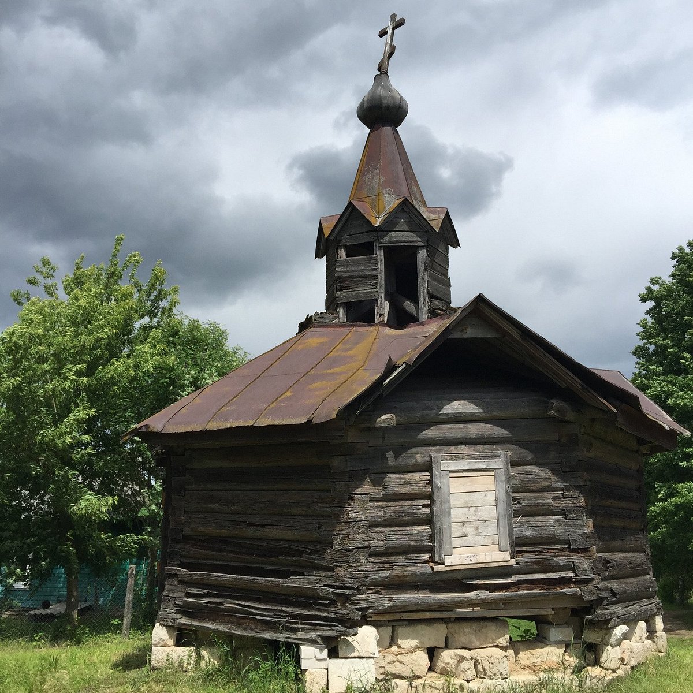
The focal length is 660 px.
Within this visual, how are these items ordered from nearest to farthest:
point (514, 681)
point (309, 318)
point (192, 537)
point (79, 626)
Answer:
point (514, 681) → point (192, 537) → point (309, 318) → point (79, 626)

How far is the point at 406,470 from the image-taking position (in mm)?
8266

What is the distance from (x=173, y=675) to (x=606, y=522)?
618cm

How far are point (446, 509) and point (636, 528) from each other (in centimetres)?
412

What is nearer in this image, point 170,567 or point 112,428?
point 170,567

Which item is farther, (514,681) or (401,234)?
(401,234)

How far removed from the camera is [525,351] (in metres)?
8.42

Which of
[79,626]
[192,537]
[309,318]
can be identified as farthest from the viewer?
[79,626]

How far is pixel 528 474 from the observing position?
27.7ft

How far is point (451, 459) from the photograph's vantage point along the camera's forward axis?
8305 mm

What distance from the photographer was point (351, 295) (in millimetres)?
11758

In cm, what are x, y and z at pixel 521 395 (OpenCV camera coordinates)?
(229, 65, 864)

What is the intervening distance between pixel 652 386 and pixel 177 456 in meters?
12.8

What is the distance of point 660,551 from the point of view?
17109mm

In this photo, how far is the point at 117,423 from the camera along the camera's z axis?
54.5 ft

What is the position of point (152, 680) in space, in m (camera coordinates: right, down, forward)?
(-2.51, 4.31, 8.49)

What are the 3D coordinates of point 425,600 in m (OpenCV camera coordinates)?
(0.96, 3.06, 7.93)

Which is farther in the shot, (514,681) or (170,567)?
(170,567)

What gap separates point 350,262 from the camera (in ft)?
39.2

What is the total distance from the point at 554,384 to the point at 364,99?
7916 mm

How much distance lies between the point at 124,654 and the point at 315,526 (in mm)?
5582

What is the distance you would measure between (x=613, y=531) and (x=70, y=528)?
11.9m

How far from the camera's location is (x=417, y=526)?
812cm
